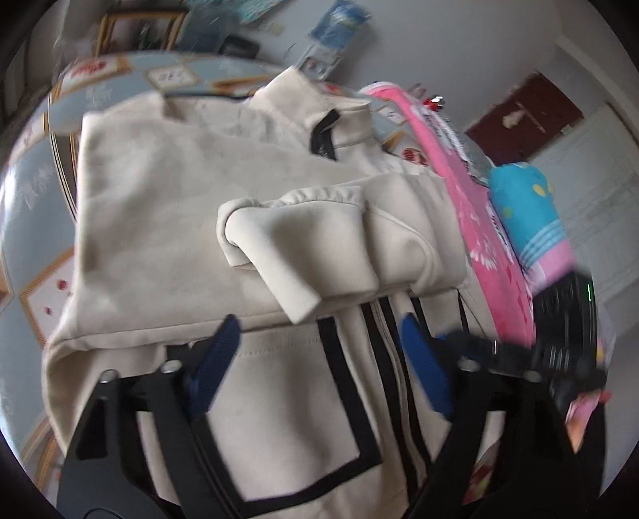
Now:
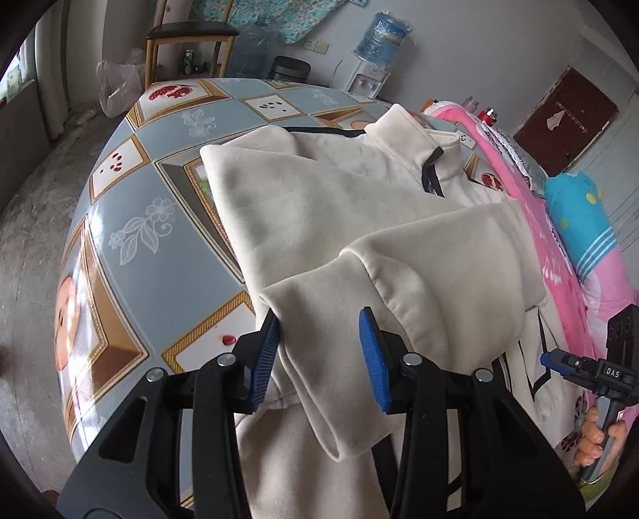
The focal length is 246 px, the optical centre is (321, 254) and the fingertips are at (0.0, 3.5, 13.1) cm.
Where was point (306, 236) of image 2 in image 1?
[139, 191]
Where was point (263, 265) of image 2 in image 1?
[88, 216]
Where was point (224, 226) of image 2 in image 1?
[77, 185]
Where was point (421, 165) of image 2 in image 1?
[311, 128]
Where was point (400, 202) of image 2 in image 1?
[268, 161]
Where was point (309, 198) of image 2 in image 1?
[156, 156]
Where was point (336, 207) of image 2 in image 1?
[184, 165]
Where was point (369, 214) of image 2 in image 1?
[221, 172]
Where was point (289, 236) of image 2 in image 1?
[122, 191]
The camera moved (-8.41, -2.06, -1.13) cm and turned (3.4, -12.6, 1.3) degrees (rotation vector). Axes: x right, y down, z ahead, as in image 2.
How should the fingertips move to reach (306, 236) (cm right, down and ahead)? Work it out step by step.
In image 1: (139, 191)
Lens distortion: too large to triangulate
Estimated depth ≈ 16.7 cm
Right of the camera = (x − centre x) × depth / focal length = (306 − 321) × 16.7 / 246 = -1.0 cm
Down from the camera = (y − centre y) × depth / focal length = (236 − 254) × 16.7 / 246 = -1.2 cm
From the fingertips = (right, down, depth) − fingertips = (-1.0, -1.2, 16.7) − (0.0, 3.5, 13.1) = (-1.0, -4.7, 3.6) cm
Between the fingers? no
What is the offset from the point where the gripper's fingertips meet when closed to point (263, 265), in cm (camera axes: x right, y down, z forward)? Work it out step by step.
In image 1: (88, 216)
Lens distortion: too large to triangulate
Estimated depth ≈ 14.5 cm
Right of the camera = (x − centre x) × depth / focal length = (263 − 321) × 14.5 / 246 = -3.4 cm
Down from the camera = (y − centre y) × depth / focal length = (265 − 254) × 14.5 / 246 = 0.6 cm
From the fingertips = (right, down, depth) − fingertips = (-3.4, 0.6, 14.5) − (0.0, 3.5, 13.1) = (-3.4, -2.9, 1.4) cm
Between the fingers? no
